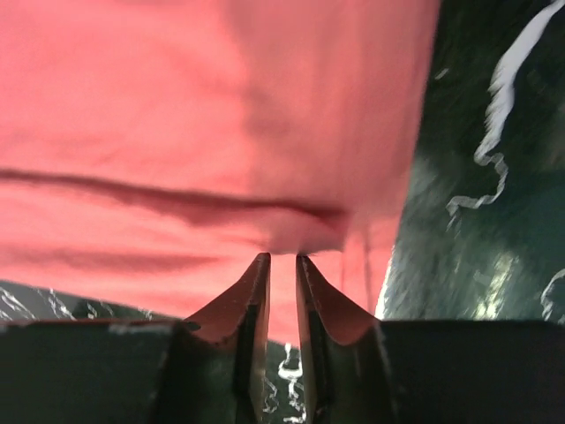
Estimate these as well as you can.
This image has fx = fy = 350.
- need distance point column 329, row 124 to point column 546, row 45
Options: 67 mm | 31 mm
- 67 mm
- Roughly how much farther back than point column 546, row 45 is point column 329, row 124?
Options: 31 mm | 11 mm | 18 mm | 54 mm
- 31 mm
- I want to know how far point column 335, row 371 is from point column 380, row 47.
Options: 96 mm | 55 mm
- 96 mm
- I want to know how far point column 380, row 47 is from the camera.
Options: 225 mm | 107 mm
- 107 mm
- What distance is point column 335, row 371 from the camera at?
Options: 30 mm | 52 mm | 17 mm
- 52 mm
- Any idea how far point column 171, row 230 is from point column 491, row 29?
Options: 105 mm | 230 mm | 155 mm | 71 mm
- 155 mm
